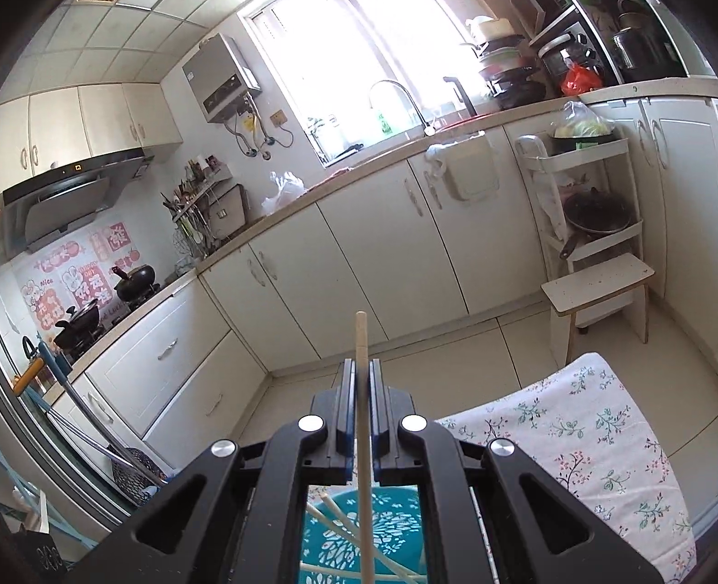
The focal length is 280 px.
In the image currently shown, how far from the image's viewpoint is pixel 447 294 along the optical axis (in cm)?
109.7

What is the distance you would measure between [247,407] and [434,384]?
37.88 inches

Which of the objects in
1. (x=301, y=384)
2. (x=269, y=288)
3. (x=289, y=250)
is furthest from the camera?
(x=301, y=384)

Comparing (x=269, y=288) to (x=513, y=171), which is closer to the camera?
(x=513, y=171)

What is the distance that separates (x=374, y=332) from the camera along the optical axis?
1255 millimetres

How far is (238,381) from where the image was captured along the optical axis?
1316 mm

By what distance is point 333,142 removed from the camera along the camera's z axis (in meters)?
1.439

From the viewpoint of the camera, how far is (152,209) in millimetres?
1549

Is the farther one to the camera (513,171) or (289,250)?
(289,250)

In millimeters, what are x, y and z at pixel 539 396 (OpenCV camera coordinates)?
(231, 133, 288)

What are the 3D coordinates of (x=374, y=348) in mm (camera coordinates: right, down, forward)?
(74, 262, 1297)

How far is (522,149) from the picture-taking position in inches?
26.99

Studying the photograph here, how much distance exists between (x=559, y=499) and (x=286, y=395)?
1472mm

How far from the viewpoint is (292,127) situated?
138.6 cm

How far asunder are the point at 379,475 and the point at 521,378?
950 mm

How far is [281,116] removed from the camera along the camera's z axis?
1358 mm

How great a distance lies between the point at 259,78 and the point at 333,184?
41.38 inches

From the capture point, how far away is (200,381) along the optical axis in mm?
1096

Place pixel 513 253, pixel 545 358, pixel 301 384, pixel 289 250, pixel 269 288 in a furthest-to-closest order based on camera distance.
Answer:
pixel 301 384 > pixel 269 288 > pixel 289 250 > pixel 513 253 > pixel 545 358

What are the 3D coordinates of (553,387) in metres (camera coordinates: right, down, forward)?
(0.252, 0.122, 0.286)

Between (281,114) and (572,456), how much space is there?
1.803 metres

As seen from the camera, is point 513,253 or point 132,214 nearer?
point 513,253

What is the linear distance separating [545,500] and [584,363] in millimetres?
359
